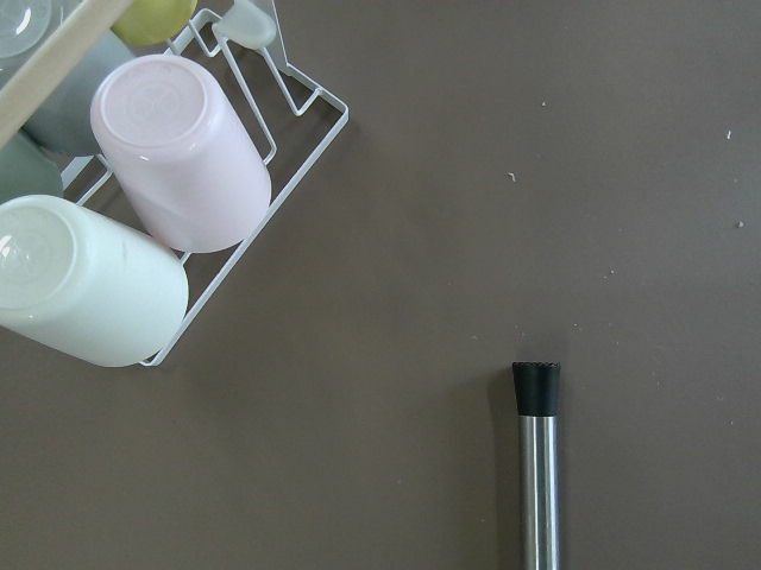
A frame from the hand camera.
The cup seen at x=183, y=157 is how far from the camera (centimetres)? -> 23.4
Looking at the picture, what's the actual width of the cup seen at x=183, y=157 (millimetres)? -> 61
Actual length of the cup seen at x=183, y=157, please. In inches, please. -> 3.9
